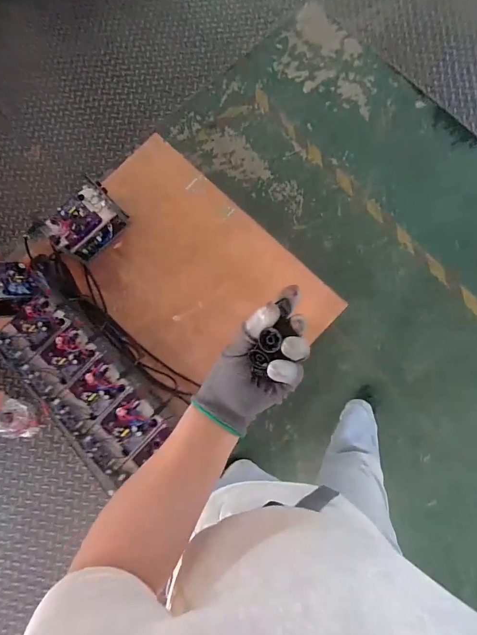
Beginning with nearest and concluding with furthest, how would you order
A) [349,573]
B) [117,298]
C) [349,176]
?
[349,573], [117,298], [349,176]

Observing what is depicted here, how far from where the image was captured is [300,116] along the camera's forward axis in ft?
4.672

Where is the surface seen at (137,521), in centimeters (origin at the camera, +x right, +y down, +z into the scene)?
(-9.3, 18.6, 31.5)

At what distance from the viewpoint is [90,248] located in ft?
3.952

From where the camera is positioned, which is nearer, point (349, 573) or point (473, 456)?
point (349, 573)

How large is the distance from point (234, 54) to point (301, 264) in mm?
998

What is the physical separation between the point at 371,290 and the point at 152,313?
813 millimetres

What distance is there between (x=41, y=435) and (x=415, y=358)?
137.5 cm

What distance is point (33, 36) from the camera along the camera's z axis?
179.6cm

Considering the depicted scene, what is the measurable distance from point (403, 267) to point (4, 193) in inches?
64.10

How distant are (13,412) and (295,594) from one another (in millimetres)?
1276

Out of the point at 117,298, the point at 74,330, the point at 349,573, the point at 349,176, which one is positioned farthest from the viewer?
the point at 349,176

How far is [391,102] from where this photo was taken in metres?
1.409

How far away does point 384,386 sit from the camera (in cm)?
129.3

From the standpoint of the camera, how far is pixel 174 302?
4.163ft

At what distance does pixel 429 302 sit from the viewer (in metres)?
1.280

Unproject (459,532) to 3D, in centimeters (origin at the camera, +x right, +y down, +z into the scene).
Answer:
(75.4, 73.4, 119.1)

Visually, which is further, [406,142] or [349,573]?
[406,142]

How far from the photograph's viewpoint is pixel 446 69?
1409 mm

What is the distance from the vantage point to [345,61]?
1.449 m

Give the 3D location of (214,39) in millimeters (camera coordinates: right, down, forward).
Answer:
(-105, -1202, 1508)

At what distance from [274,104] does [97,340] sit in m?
1.173

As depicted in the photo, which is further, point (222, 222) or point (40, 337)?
point (222, 222)
